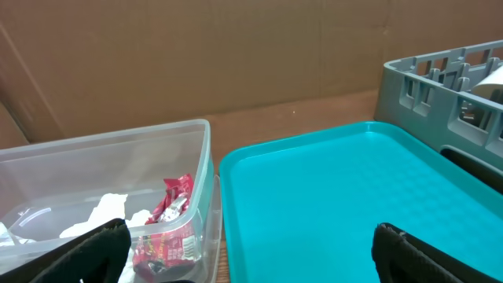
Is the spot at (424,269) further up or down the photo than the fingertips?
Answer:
down
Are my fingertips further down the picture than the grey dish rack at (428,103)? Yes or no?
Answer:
yes
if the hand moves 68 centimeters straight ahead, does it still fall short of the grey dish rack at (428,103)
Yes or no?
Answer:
no
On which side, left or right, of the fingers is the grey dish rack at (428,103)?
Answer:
right
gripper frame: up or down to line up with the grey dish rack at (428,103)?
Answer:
down
